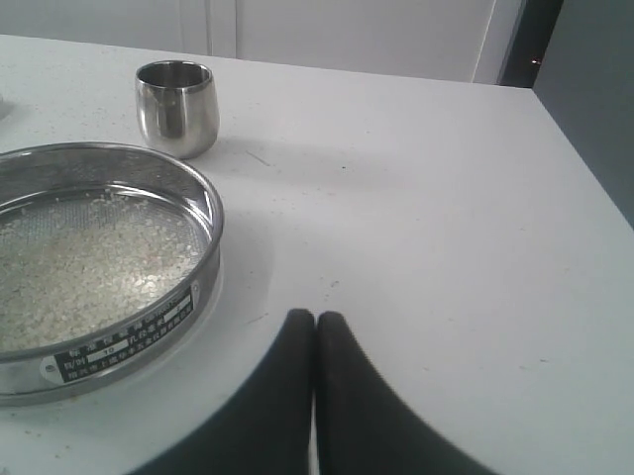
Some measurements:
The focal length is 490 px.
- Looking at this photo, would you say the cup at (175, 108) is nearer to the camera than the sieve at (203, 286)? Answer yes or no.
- No.
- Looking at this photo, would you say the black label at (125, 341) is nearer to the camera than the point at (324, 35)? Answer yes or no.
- Yes.
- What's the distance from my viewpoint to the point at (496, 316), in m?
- 0.352 m.
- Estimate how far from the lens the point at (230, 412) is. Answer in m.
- 0.072 m.
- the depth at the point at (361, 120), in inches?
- 23.5 in.
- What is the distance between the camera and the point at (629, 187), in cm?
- 46.4 cm.
